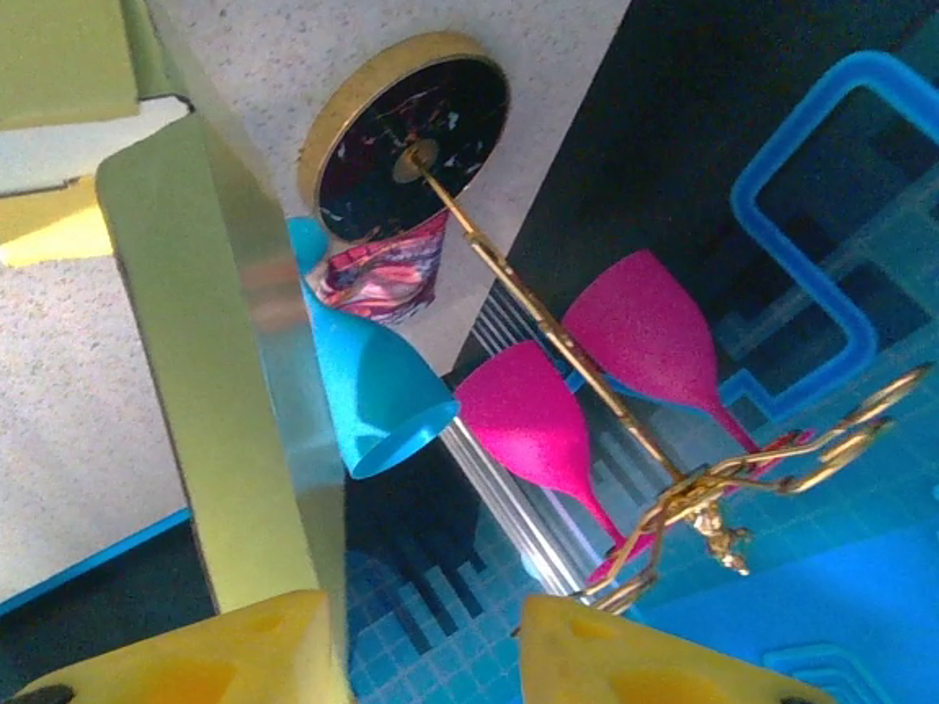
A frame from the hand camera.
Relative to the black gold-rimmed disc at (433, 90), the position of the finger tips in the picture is lower.
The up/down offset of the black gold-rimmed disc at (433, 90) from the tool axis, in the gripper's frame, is 6 cm up.
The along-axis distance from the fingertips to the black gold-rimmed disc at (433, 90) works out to 35 cm.
